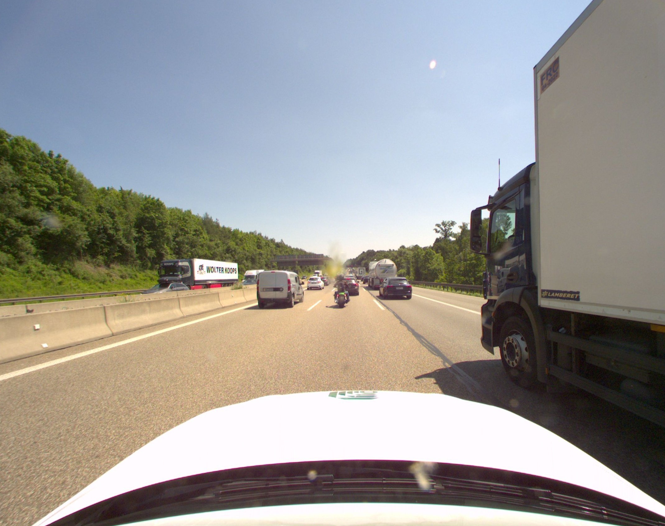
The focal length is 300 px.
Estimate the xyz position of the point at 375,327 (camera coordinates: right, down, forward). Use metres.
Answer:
(1.32, 1.93, 9.01)

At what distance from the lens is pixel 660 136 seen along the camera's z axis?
79.6 inches

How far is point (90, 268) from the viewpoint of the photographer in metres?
43.8

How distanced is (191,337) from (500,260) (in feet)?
25.1

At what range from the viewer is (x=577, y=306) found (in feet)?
9.05

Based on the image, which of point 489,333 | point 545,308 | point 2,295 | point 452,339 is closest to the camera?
point 545,308

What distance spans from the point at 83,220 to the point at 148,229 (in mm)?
15023

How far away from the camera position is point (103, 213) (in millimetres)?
47066

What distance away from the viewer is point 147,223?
5508 cm

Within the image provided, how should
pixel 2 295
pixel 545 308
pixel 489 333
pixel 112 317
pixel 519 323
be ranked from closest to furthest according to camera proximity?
pixel 545 308, pixel 519 323, pixel 489 333, pixel 112 317, pixel 2 295

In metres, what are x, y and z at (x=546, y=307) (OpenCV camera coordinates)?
(2.33, 0.48, 3.13)

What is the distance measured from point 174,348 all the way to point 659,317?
24.7 ft

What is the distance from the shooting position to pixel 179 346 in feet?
23.0

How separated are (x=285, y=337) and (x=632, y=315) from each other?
668cm

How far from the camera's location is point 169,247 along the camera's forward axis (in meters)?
64.1

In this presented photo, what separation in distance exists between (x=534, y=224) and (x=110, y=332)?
394 inches

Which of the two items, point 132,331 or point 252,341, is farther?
point 132,331

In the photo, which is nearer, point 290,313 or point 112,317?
point 112,317

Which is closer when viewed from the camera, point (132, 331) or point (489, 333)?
point (489, 333)

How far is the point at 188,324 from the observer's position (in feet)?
33.9

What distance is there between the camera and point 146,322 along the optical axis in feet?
32.4

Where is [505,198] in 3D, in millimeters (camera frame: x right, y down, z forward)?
(2621, -961, 4464)

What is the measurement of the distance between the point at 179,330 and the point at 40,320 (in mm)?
3025
